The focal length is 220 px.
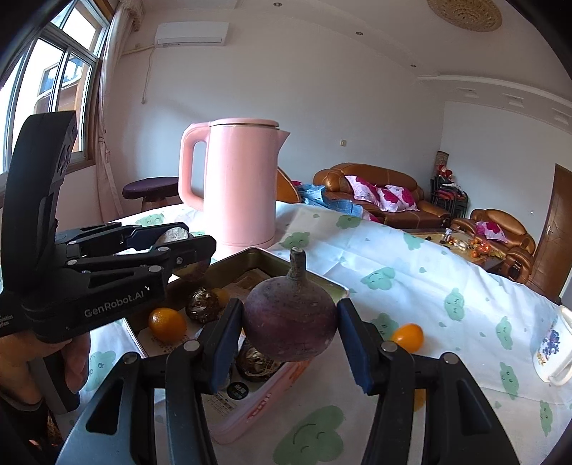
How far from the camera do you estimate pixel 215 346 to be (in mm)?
73

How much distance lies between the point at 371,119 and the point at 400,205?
1375 millimetres

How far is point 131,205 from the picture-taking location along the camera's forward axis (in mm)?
1916

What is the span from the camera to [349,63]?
2.173m

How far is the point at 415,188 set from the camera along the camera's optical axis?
3136 millimetres

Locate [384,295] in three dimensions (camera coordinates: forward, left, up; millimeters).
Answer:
(306, -144, -75)

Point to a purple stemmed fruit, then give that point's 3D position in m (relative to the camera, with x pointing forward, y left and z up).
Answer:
(290, 322), at (0.096, -0.001, -0.035)

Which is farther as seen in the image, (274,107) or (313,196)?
(274,107)

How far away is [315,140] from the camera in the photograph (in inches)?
100.01

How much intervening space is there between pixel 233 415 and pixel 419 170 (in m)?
4.427

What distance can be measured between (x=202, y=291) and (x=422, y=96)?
4.581m

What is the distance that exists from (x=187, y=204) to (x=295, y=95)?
251.3 centimetres

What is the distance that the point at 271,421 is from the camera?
0.133m

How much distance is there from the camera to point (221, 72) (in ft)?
5.770

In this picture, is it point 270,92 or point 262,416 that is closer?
point 262,416

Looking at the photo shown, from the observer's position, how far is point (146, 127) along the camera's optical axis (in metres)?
1.721

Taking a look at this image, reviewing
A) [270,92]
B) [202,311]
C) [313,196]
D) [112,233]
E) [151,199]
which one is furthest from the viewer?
[270,92]

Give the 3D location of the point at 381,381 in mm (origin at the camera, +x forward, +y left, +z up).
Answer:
(59, -31, -45)
